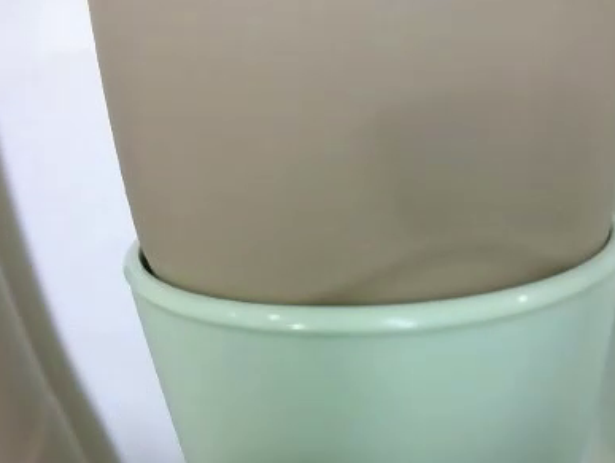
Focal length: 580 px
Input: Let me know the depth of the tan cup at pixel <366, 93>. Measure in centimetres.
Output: About 5.1 centimetres.
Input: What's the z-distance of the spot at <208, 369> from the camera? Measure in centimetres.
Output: About 6.4 centimetres.
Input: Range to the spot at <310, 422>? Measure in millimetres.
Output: About 61 millimetres.
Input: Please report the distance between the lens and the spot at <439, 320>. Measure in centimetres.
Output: About 5.5 centimetres.
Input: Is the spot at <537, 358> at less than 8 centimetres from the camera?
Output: Yes.
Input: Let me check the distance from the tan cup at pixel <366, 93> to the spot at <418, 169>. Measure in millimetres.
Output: About 9 millimetres.
